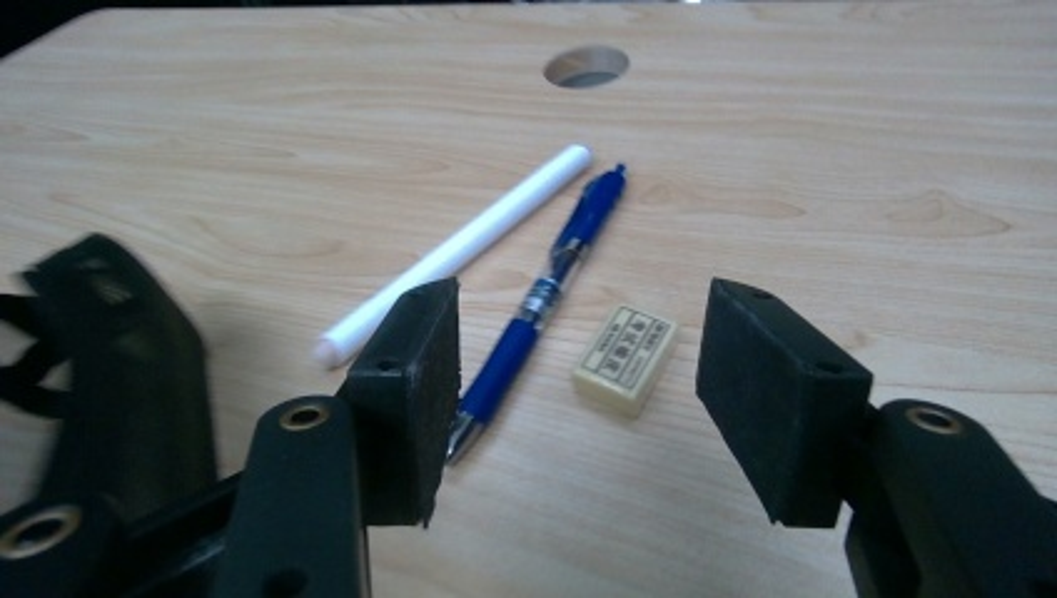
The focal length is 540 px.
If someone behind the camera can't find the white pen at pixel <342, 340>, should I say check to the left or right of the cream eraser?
left

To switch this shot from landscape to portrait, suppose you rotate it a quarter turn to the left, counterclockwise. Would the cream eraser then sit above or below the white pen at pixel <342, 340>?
above

